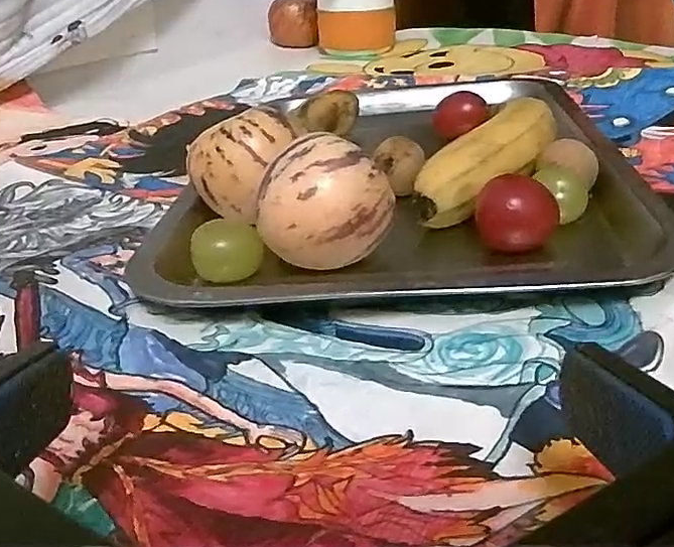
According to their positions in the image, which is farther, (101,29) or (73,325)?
(101,29)

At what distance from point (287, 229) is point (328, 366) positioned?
0.056 metres

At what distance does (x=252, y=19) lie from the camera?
78.8 cm

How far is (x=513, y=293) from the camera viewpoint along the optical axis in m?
0.244

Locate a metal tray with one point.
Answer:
[619,254]

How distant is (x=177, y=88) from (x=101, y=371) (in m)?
0.451

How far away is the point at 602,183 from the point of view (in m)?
0.316

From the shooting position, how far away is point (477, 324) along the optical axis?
0.236 m

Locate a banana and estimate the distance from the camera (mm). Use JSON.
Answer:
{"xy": [494, 153], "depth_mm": 306}

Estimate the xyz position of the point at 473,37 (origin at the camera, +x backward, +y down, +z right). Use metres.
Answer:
(-0.721, -0.233, 0.138)

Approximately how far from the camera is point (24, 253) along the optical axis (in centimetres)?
30.8

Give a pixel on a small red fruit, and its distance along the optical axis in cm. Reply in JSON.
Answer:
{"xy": [294, 19], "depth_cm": 75.6}

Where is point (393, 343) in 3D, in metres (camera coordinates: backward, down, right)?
(-0.235, 0.022, 0.018)

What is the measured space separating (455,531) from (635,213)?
0.168m

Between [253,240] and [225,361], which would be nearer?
[225,361]

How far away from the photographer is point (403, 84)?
538 millimetres

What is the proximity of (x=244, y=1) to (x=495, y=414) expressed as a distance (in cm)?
67.7

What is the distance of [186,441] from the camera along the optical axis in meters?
0.194

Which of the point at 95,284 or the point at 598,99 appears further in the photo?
the point at 598,99

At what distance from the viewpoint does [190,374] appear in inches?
8.81
